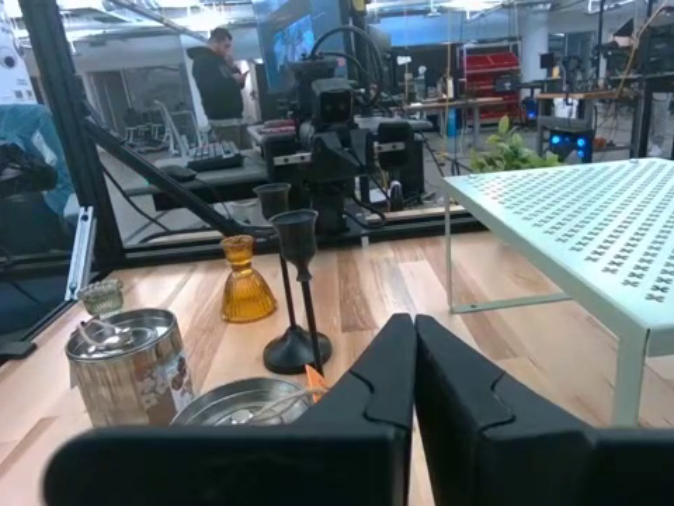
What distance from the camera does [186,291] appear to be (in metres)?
0.643

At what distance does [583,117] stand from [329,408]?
3.864 metres

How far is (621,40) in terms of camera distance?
309.7 cm

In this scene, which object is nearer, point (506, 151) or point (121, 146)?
point (506, 151)

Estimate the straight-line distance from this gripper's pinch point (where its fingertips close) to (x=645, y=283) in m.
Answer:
0.145

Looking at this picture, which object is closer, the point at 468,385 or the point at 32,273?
the point at 468,385

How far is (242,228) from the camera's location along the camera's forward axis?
0.752m

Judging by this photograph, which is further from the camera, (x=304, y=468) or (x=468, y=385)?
(x=468, y=385)

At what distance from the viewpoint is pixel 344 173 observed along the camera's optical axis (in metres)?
0.552

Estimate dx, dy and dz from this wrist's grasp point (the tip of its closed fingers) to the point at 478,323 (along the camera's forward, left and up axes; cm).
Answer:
(36.1, -13.0, -5.5)

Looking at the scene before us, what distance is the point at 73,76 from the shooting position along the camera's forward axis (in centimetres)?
66.5

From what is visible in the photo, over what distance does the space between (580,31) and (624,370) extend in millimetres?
3871

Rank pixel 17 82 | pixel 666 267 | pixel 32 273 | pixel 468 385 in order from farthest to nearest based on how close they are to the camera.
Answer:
pixel 17 82 → pixel 32 273 → pixel 666 267 → pixel 468 385

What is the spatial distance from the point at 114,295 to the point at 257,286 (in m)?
0.158

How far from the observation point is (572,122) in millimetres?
3219

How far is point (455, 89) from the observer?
3511 mm

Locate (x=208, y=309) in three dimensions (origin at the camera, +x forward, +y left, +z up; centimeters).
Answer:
(57.5, 15.7, -7.0)

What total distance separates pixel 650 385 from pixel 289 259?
302 mm

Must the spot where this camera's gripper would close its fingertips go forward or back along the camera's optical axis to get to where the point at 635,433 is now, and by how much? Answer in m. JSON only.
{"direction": "back", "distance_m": 0.074}

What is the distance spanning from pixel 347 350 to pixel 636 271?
0.291 metres

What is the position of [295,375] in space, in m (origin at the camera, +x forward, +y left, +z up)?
(0.422, 0.037, -0.113)

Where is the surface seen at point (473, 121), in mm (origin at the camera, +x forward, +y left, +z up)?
(3385, -1039, 992)

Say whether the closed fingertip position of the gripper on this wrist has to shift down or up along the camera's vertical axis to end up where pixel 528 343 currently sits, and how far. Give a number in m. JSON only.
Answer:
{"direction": "down", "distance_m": 0.068}

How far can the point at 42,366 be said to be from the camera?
487 millimetres

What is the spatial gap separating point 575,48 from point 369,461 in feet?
13.115

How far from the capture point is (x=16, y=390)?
45.0 cm

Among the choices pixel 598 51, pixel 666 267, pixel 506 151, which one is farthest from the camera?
pixel 598 51
